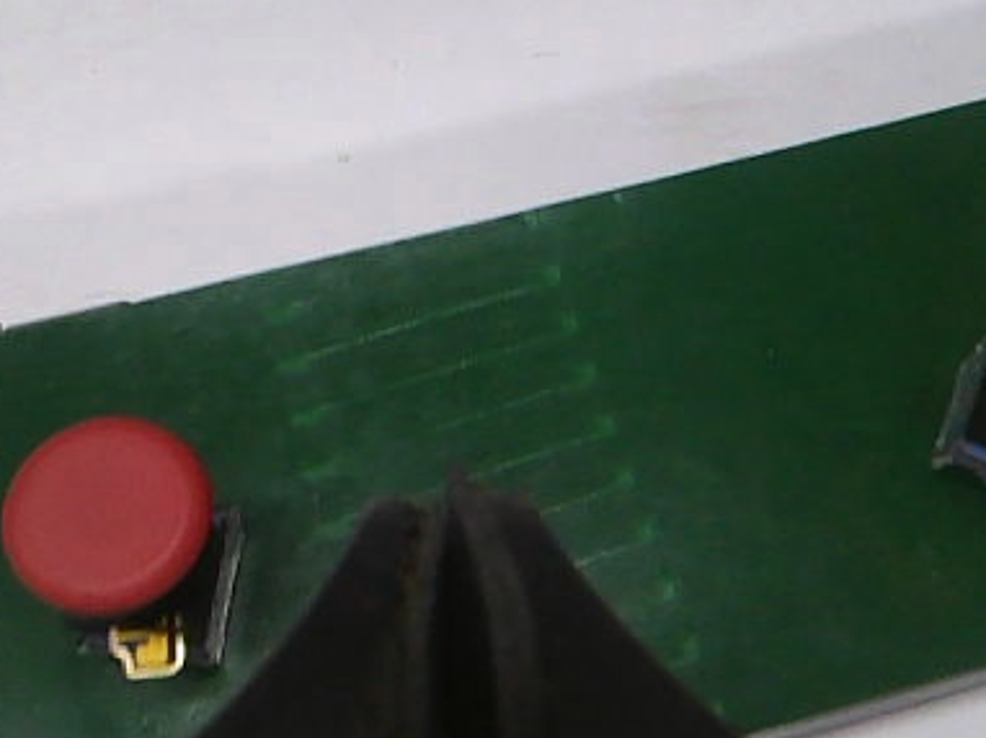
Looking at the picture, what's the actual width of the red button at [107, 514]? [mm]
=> Measured across, the red button at [107, 514] comes to 41 mm.
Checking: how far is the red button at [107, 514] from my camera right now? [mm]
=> The red button at [107, 514] appears at a camera distance of 258 mm.
